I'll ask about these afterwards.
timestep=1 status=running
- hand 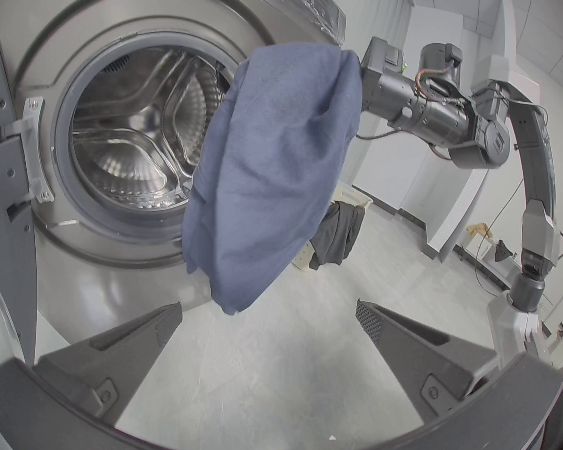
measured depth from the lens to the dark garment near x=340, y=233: 62.8 centimeters
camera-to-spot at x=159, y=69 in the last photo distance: 30.7 centimeters
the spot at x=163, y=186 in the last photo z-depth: 50.7 centimeters
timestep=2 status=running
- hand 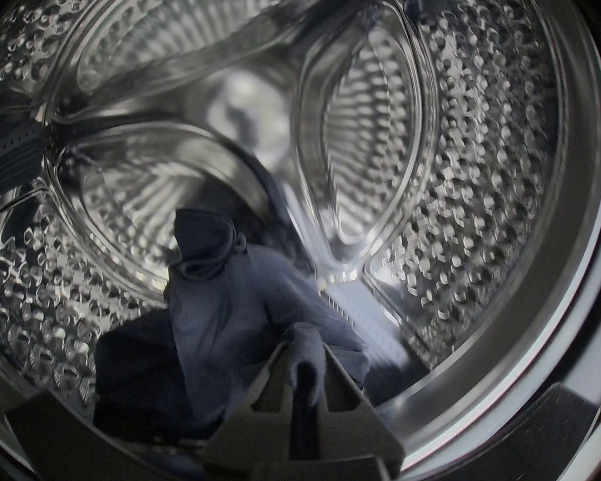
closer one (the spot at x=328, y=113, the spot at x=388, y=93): the spot at x=328, y=113
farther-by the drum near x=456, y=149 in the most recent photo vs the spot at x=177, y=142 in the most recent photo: 3.7 centimeters
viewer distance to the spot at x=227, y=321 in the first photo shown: 50.8 centimeters
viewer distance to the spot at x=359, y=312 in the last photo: 18.8 centimeters
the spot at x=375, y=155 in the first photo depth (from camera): 215.1 centimeters
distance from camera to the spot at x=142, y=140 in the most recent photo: 13.4 centimeters
